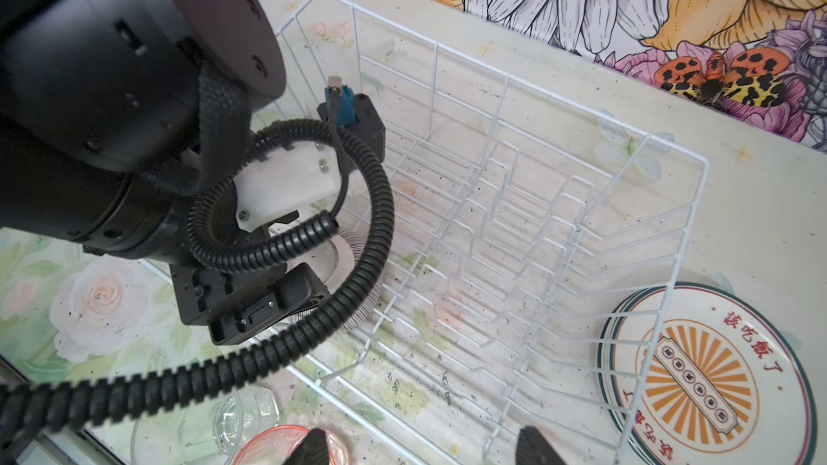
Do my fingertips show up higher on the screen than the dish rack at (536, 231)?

no

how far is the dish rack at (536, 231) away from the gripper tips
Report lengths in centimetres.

34.4

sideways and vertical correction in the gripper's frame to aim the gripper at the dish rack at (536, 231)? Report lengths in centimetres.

right: 14.4 and down: 6.3

